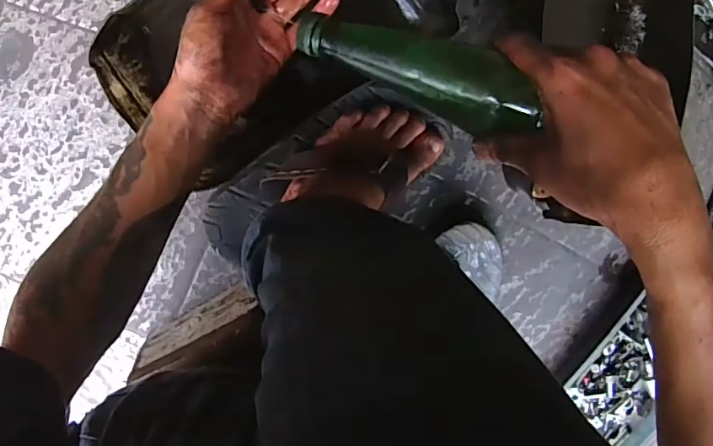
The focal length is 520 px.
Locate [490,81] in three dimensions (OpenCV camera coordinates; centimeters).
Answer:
(7.7, -7.6, 27.5)

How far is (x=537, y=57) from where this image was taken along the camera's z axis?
24.7 centimetres

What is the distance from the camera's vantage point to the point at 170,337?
19.75 inches

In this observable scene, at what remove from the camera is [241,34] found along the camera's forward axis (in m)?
0.36

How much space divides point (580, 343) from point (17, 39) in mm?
768

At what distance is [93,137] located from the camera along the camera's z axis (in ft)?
1.52

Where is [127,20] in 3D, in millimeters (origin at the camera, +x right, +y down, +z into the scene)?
(-203, -188, 416)

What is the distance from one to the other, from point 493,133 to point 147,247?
0.786 ft

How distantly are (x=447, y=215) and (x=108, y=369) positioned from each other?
1.414ft

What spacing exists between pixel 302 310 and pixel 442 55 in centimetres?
16.9

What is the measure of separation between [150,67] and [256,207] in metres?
0.17

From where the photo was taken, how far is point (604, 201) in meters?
0.23

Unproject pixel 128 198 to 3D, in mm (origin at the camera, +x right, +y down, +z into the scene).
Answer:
(-150, -16, 321)

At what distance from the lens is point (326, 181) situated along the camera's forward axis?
44.5cm

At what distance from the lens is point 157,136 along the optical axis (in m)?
0.33

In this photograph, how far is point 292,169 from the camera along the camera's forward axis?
47.3 cm

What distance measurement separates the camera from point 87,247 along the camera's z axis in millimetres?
310
